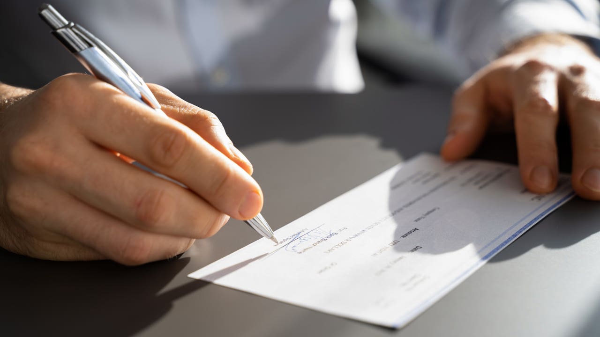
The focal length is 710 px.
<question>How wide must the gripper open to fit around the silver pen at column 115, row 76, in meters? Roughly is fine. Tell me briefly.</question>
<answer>The silver pen at column 115, row 76: about 0.01 m.</answer>
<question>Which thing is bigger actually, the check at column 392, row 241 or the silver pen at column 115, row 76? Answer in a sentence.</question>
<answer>It's the check.</answer>
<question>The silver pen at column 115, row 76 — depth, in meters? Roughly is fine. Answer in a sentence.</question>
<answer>The camera is 0.27 m from the silver pen at column 115, row 76.</answer>
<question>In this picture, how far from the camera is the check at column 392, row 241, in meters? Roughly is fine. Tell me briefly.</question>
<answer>0.28 m from the camera.</answer>
